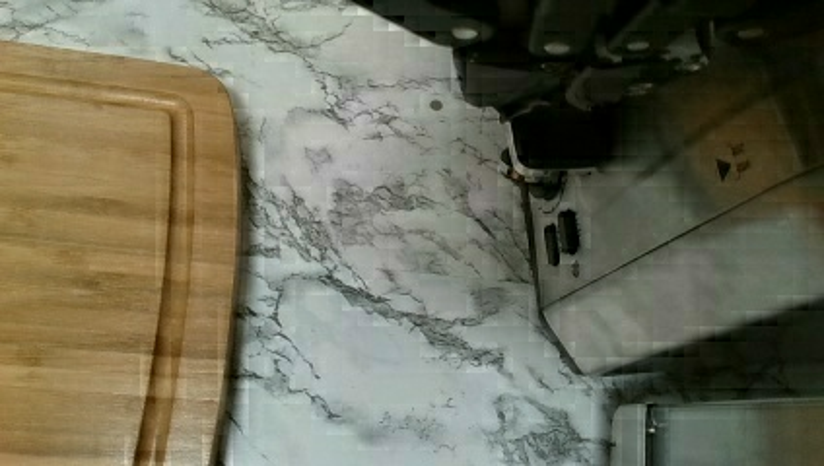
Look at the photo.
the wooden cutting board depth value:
23.6 cm
